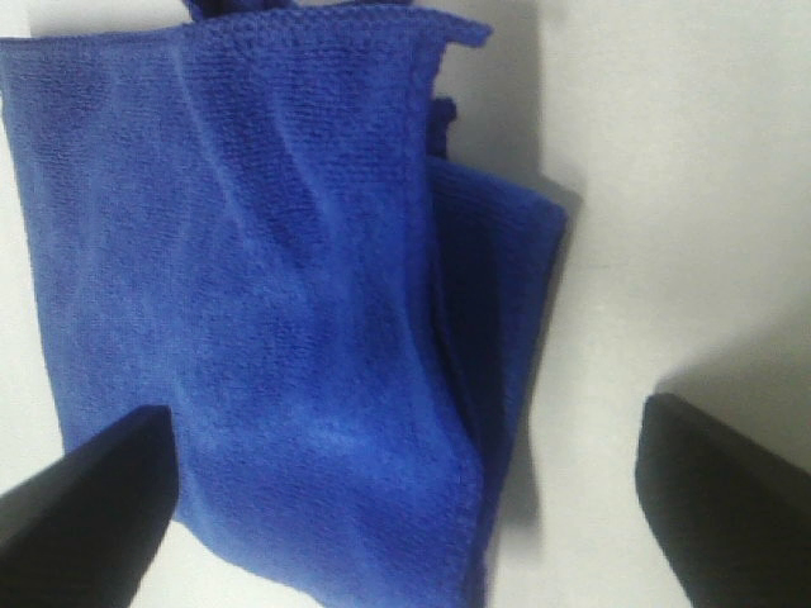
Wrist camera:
**Question:** Checking alignment with the towel seen at column 279, row 291: does the arm go left or right?
**Answer:** left

**Question:** How far in front of the tool tip does the towel seen at column 279, row 291 sit along the approach axis, ignoring sideways offset?
**Answer:** 2.9 centimeters

**Question:** on the wrist cam picture how far up or down is the towel seen at column 279, row 291 from where the fingers aim
**Answer:** up: 2.0 centimeters

